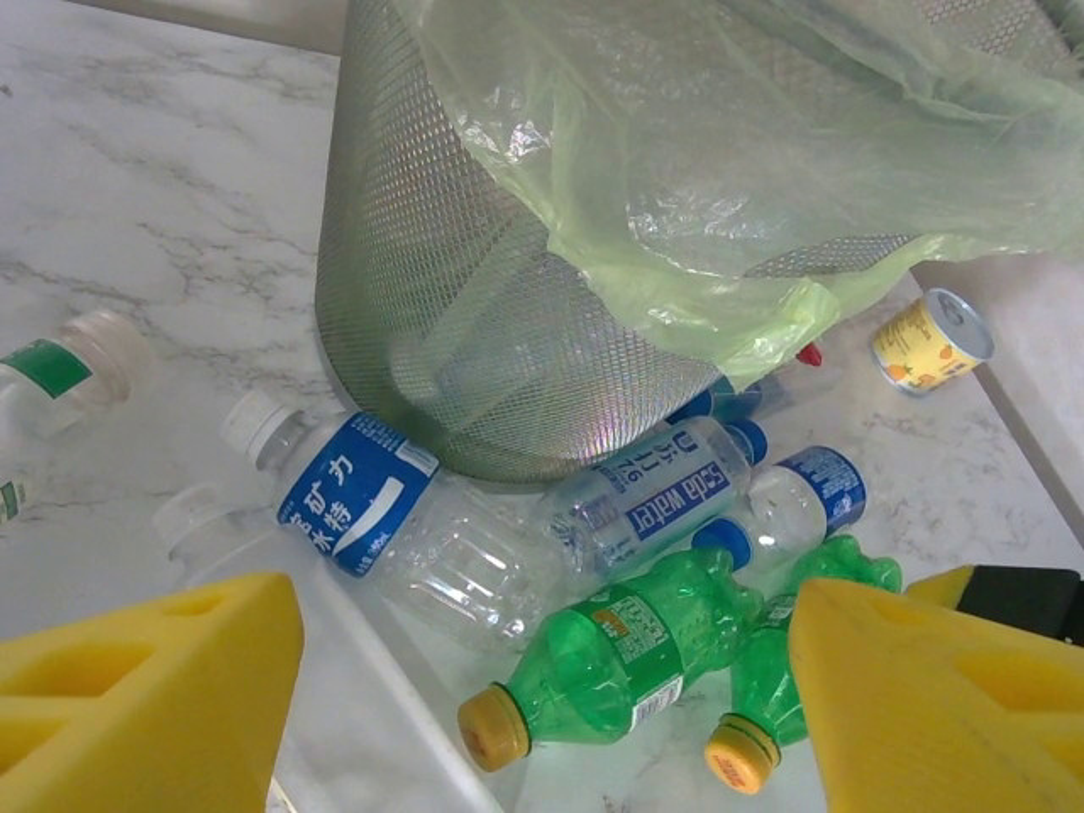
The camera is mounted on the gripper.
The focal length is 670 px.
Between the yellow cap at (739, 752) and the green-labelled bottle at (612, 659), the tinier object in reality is the yellow cap.
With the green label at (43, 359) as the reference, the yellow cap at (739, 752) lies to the right in the picture.
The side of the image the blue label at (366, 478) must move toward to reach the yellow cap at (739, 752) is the right.
